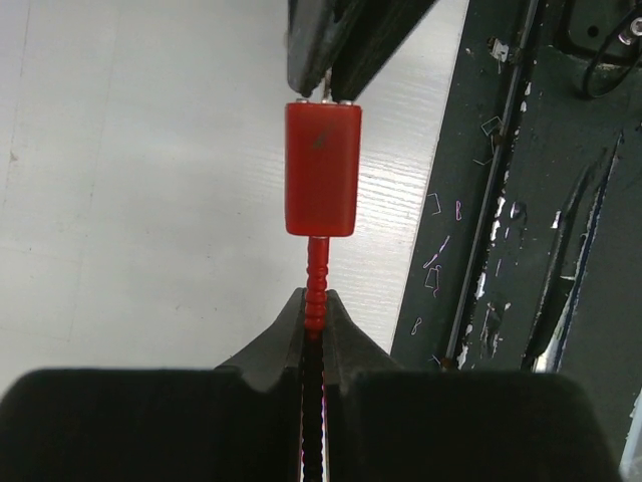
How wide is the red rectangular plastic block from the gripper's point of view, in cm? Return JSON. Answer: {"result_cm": 1.6}
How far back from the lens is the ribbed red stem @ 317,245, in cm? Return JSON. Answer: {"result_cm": 9.9}
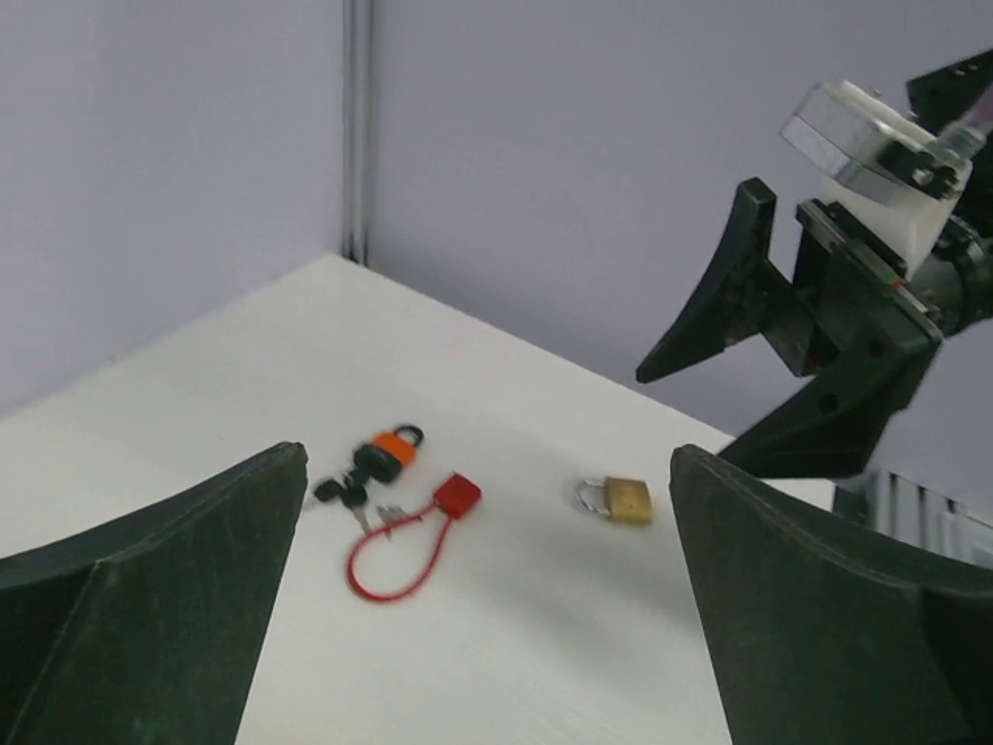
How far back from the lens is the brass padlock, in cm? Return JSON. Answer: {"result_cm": 56.3}
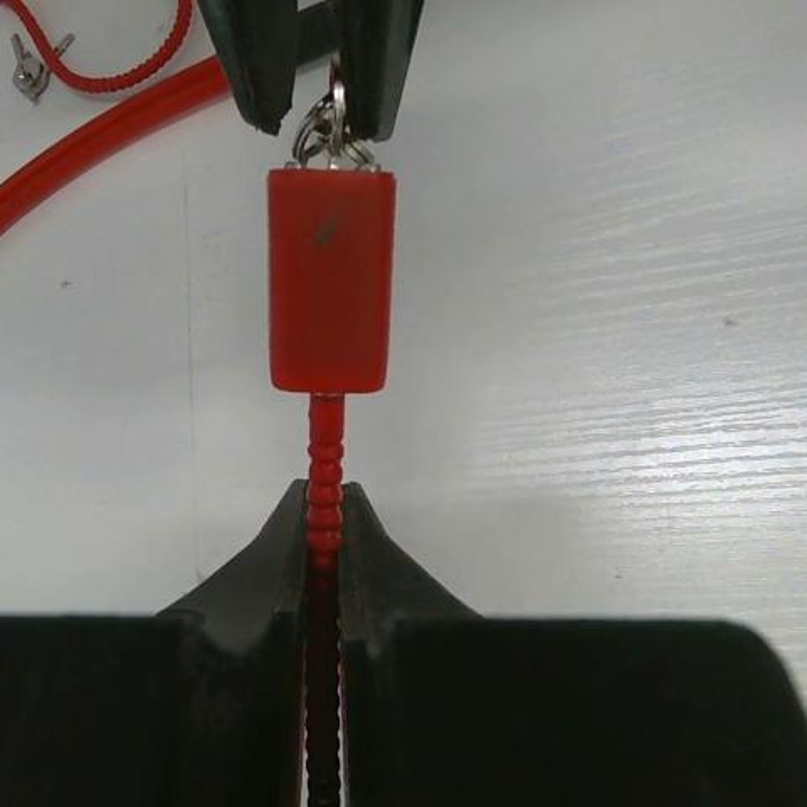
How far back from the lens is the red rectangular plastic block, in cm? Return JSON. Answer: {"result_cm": 8.6}
